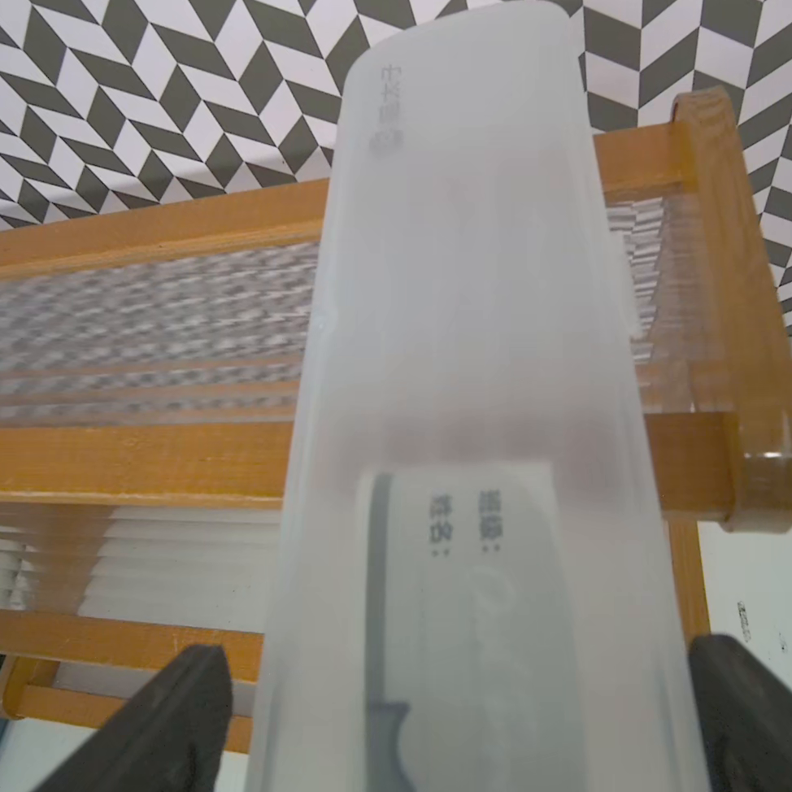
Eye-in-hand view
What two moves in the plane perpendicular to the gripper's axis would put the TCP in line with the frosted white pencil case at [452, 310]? Move the gripper 0.4 cm right and 4.1 cm up.
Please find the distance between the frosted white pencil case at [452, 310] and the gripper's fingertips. 6.3 cm away.
